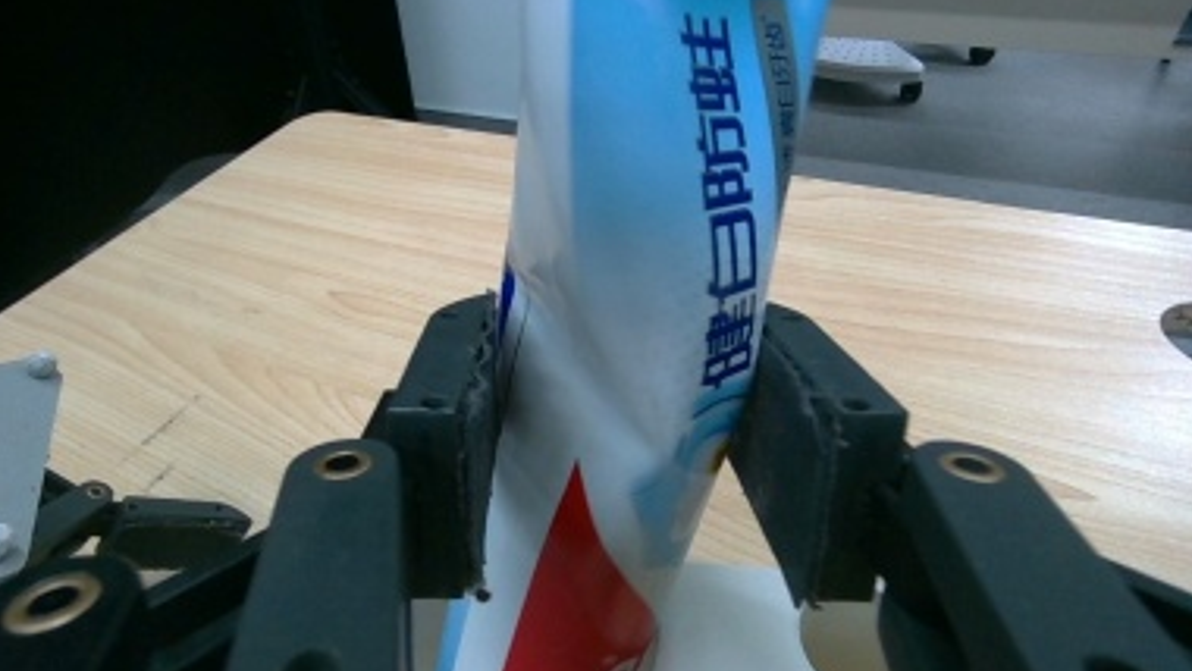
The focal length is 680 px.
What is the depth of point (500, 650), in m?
0.092
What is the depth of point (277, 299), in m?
0.345
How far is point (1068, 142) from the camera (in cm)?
154.4
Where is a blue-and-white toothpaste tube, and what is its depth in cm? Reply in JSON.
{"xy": [672, 26], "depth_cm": 6.9}
